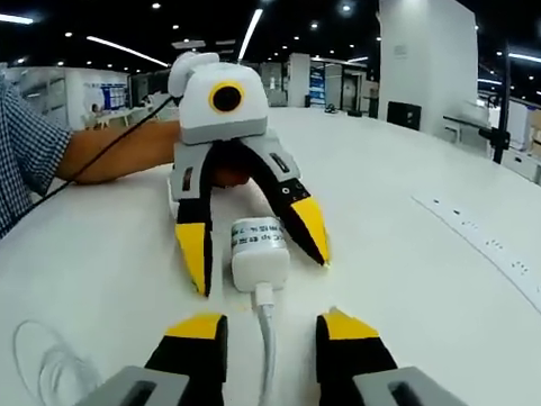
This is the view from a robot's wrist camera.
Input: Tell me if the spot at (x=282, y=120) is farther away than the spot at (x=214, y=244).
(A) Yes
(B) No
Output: A
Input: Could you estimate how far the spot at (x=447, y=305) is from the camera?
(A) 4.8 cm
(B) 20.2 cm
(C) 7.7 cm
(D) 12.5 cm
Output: D
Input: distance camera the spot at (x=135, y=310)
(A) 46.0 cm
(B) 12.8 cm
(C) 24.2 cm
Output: B
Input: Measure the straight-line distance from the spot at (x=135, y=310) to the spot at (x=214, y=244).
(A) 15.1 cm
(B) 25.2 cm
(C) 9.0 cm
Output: C
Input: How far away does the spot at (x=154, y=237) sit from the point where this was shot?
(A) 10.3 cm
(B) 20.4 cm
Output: B
